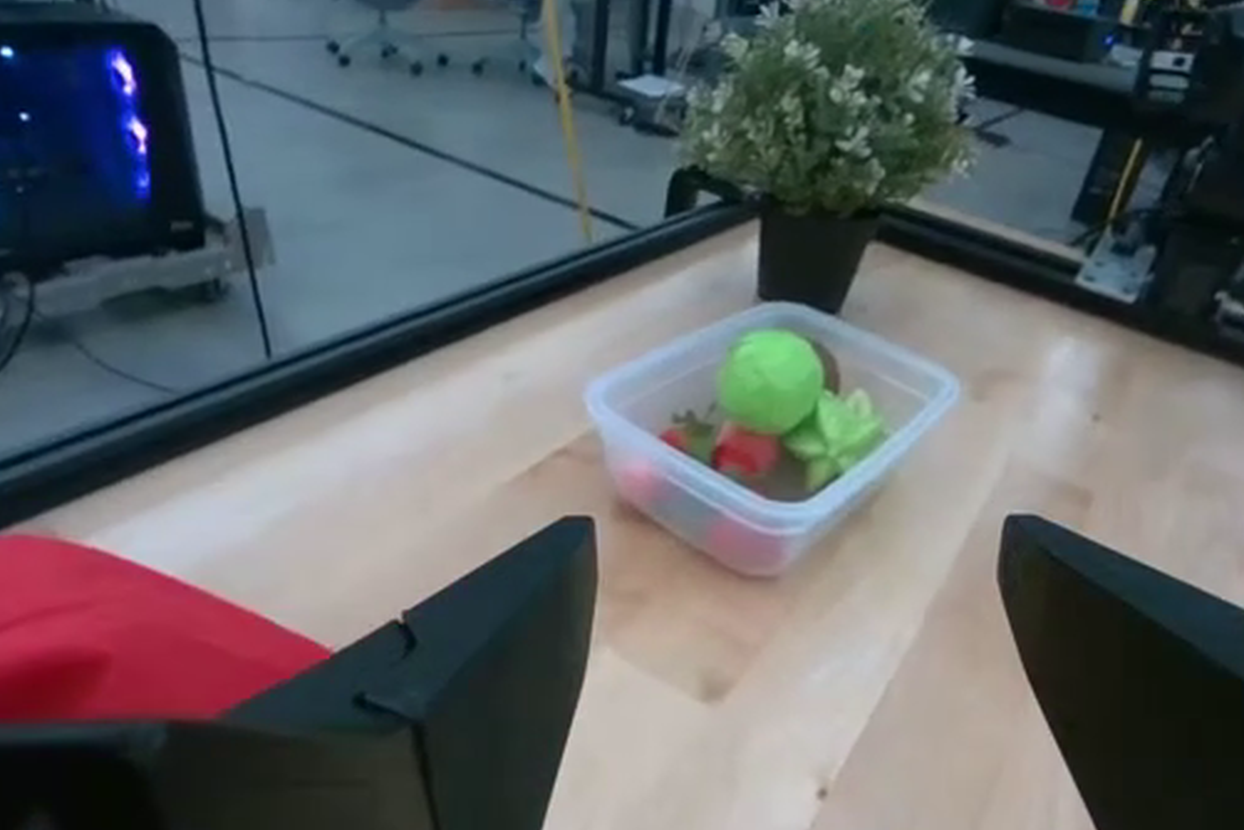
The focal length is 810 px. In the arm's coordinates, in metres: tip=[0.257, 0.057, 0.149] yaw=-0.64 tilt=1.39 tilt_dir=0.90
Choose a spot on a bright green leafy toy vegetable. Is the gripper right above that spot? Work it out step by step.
Bright green leafy toy vegetable: pixel (838, 434)
Going straight down, the gripper lands: below the image
Offset right in the image ≈ 0.057 m
Offset up in the image ≈ 0.227 m
Image right, in the arm's axes = (cos(yaw), sin(yaw)) = (cos(-0.64), sin(-0.64)) = (0.802, -0.597)
Image up, in the arm's axes = (-sin(yaw), cos(yaw)) = (0.597, 0.802)
Move = offset right × image right + offset up × image up = 0.057 × (0.802, -0.597) + 0.227 × (0.597, 0.802) = (0.181, 0.148) m
Target = tip + move = (0.257, 0.057) + (0.181, 0.148) = (0.438, 0.205) m
Length of the move = √(0.181² + 0.148²) = 0.234 m
Lined up (within 0.02 m)? 0.234 ≥ 0.02, so no
